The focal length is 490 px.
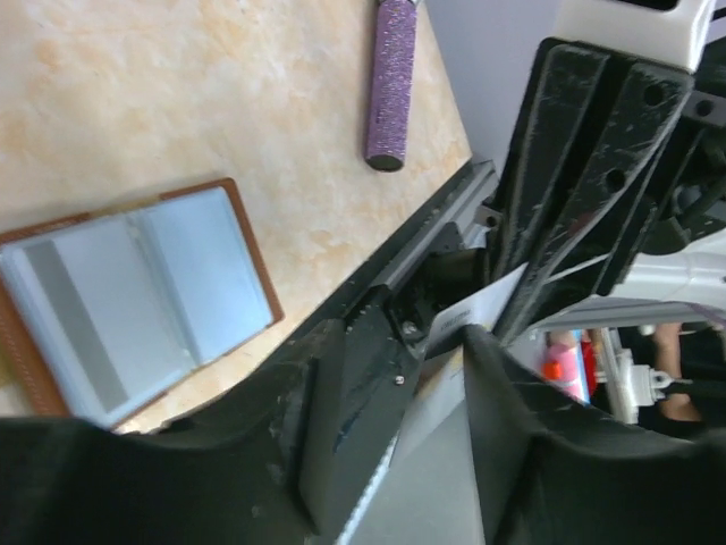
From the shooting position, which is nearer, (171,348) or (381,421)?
(171,348)

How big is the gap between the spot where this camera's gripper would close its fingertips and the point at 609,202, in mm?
97

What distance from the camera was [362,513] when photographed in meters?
0.398

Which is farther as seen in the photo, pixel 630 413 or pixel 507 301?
pixel 630 413

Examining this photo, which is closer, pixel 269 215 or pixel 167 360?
pixel 167 360

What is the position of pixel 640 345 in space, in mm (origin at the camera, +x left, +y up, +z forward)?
(-825, -218, 1394)

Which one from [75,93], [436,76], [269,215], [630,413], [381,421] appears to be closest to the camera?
[75,93]

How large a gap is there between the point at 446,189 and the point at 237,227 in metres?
0.363

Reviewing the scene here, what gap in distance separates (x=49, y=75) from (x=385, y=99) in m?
0.292

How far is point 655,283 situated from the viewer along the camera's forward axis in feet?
1.393

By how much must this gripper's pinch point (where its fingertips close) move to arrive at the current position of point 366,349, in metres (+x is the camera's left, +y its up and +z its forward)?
(0.007, -0.048, 0.287)

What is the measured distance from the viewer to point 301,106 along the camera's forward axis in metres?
0.410

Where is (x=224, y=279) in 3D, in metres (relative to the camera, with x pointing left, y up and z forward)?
(0.086, -0.005, 0.312)

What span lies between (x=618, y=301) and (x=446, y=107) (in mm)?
343

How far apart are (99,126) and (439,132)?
1.444 ft

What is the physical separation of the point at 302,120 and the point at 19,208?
224 mm

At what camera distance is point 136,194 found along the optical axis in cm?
28.4

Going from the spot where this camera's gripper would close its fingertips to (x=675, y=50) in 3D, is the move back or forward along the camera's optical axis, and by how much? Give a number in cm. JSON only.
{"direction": "forward", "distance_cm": 2.1}

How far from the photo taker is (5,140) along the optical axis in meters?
0.235

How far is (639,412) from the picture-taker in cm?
138.9

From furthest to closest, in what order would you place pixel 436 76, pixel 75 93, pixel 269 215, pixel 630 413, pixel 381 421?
pixel 630 413 > pixel 436 76 > pixel 381 421 > pixel 269 215 > pixel 75 93

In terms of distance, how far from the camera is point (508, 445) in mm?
74

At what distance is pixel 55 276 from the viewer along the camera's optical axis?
9.20 inches

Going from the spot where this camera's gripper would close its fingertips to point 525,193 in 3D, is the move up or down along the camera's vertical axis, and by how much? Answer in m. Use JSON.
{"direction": "up", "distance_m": 0.050}

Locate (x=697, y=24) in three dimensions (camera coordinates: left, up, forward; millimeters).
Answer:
(-120, 90, 166)

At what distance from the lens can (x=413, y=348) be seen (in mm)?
485

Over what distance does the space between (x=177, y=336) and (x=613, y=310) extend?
1.804 feet
